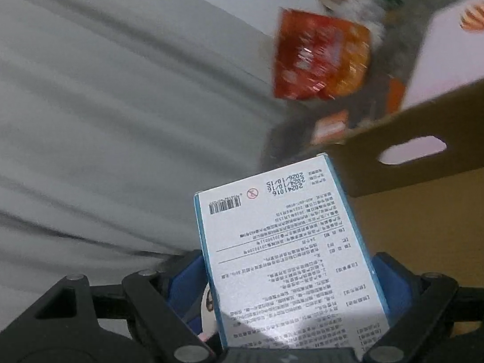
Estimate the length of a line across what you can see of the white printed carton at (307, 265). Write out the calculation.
Physical size ≈ 6.1 cm
Edge pixels: (213, 295), (366, 247)
Size in the image = √((366 − 213)² + (295 − 247)²) = 160 px
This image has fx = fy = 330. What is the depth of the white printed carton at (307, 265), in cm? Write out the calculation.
Depth = focal length × physical size / size in the image = 330 × 6.1 / 160 = 12.6 cm
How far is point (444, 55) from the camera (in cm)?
42.7
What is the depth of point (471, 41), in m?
0.39
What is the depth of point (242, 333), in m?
0.11
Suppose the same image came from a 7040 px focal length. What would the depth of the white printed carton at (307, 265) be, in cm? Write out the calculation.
Depth = focal length × physical size / size in the image = 7040 × 6.1 / 160 = 268.4 cm
